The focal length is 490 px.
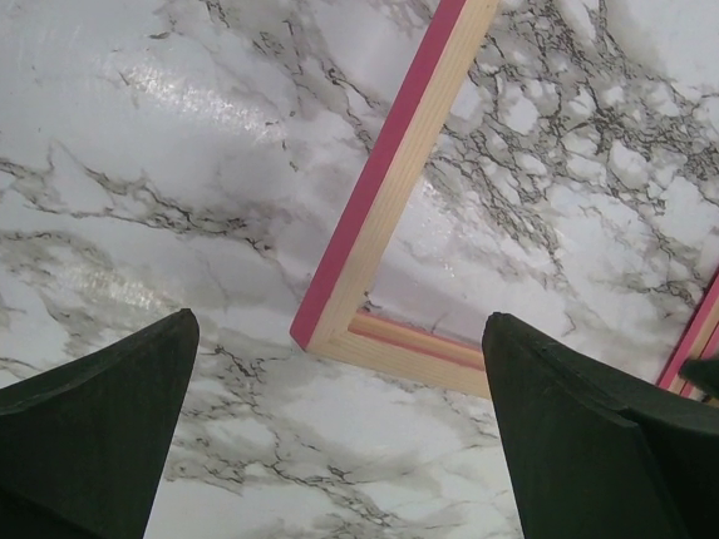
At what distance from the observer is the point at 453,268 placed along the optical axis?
0.313 metres

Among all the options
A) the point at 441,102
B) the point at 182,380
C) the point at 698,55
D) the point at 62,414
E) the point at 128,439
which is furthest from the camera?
the point at 698,55

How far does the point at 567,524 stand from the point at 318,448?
245 mm

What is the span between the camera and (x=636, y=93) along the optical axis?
31.8cm

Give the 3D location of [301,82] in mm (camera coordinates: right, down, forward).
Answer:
(-31, -101, 264)

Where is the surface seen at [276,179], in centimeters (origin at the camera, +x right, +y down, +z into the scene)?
(-4.6, -5.0, 27.2)

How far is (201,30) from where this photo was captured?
246 millimetres

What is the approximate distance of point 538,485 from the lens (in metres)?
0.105

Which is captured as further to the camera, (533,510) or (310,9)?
(310,9)

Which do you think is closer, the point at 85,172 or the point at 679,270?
the point at 85,172

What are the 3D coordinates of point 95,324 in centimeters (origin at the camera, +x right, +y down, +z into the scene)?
(-14.3, 3.0, 26.5)

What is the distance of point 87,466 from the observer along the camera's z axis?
0.089 metres

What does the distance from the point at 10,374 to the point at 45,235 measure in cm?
7.8

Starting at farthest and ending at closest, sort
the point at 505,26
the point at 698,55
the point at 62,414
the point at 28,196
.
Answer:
the point at 698,55, the point at 505,26, the point at 28,196, the point at 62,414

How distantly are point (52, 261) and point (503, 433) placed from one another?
9.33 inches

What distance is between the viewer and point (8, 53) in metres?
0.228

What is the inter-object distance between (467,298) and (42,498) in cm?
27.2

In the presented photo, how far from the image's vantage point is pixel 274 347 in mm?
294

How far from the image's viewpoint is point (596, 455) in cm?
7.9

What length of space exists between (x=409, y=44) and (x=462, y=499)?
1.017 feet

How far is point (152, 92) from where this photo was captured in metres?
0.247

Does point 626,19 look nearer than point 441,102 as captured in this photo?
No

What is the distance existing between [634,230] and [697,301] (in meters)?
0.089
